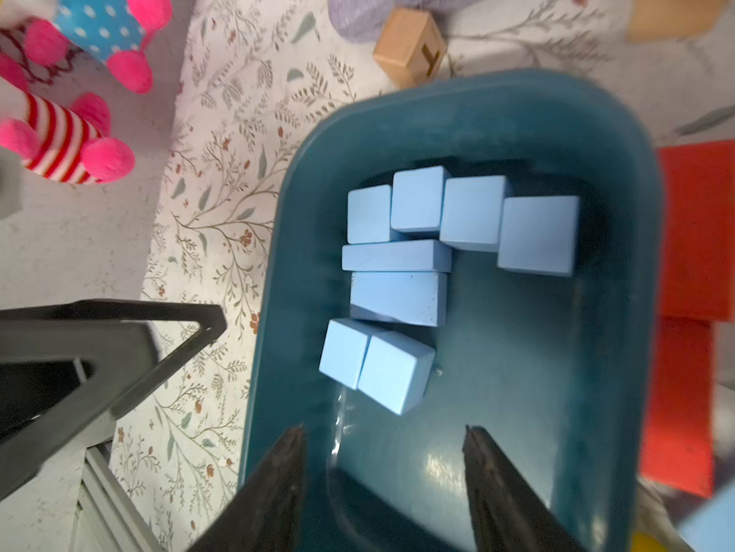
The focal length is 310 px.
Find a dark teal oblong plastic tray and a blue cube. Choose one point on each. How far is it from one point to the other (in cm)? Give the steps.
Dark teal oblong plastic tray: pixel (540, 372), depth ≈ 15.6 cm
Blue cube: pixel (476, 196), depth ≈ 14.8 cm
Gap across the image ≈ 8.8 cm
Depth gap = 15.6 − 14.8 = 0.8 cm
Straight-line distance = √(gap across the image² + depth gap²) = √(8.8² + 0.8²) = 8.8 cm
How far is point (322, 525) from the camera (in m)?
0.192
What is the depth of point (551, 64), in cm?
16.7
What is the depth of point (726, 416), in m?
0.123
